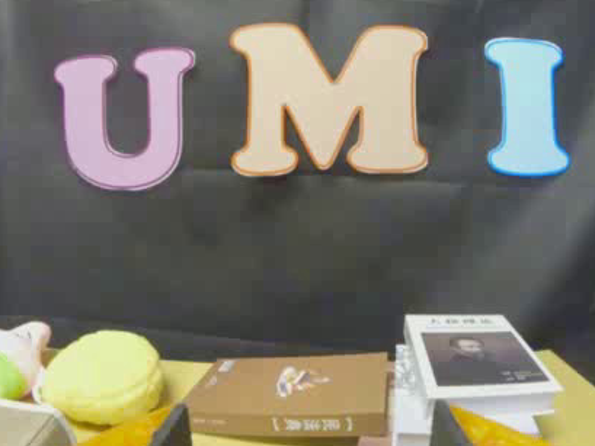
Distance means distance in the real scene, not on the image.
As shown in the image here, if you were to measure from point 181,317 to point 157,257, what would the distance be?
149 millimetres

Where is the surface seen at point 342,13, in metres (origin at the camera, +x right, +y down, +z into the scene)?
(0.080, -0.451, 0.812)

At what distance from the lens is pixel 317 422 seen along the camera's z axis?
51.7 cm

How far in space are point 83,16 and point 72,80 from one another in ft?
0.52

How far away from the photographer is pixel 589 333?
2.882ft

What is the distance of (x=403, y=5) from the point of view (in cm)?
80.0

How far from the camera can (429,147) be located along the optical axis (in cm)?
85.3

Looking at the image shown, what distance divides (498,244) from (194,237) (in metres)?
0.59

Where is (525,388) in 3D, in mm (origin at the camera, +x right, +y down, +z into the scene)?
(261, 219, 474)

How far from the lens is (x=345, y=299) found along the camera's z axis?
0.91 m

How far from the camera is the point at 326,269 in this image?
2.956 ft

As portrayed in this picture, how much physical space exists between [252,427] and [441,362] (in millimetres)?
256

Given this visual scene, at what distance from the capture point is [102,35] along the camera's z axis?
0.84 meters

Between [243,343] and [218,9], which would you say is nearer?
[218,9]

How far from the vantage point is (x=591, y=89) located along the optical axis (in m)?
0.80

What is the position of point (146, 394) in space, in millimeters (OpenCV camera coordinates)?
(-195, 250, 552)

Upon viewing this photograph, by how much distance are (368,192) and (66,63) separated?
687 mm

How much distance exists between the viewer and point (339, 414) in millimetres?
510

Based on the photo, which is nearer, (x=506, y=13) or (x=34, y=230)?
(x=506, y=13)

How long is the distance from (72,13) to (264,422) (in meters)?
0.94
